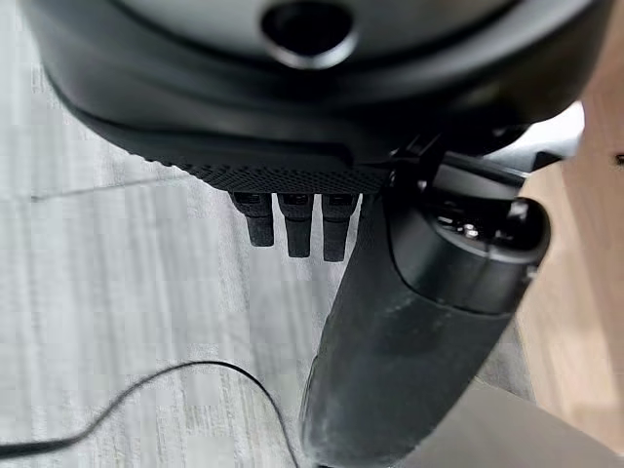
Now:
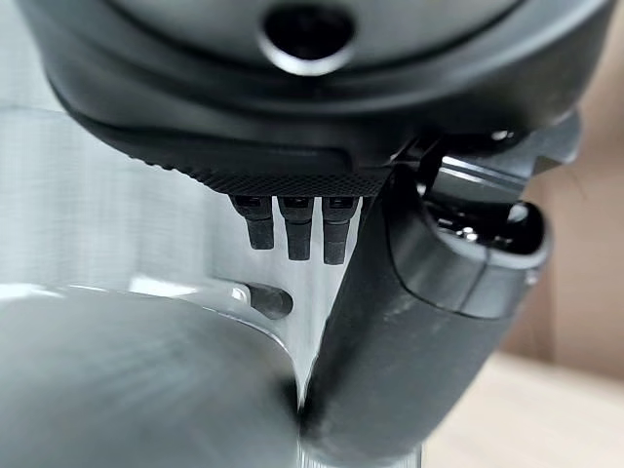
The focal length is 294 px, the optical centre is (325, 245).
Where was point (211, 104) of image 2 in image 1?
on the gripper
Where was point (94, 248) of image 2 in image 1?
[156, 325]
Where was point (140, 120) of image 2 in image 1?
on the gripper
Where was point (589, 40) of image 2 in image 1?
on the gripper
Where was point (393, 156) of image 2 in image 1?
on the gripper
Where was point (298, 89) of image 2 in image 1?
on the gripper
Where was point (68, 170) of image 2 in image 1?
[120, 249]
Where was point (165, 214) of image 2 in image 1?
[216, 274]
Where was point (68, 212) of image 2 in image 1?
[127, 292]
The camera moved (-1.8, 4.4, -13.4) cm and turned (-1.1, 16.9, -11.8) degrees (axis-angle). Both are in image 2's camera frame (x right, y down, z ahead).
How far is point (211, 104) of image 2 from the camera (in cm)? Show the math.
In image 1: it moves with the camera, so can't triangulate
Depth ~ 5.0 cm
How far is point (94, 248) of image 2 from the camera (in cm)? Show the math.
In image 1: (156, 325)
Lens distortion: small
Without the rotation = (156, 325) rotated by (1.1, -16.9, 11.8) degrees = (-4, 284)
Parallax in x = -4 - 94 = -98 px
Pixels from centre = -4 - 325 = -329 px
Depth = (focal length * move right - pixels from centre * move ahead) / parallax = (294 * (-1.8) - (-329) * (-13.4)) / (-98) = (-529.2 - 4408.6) / (-98) = -4937.8 / (-98) = 50.4 cm
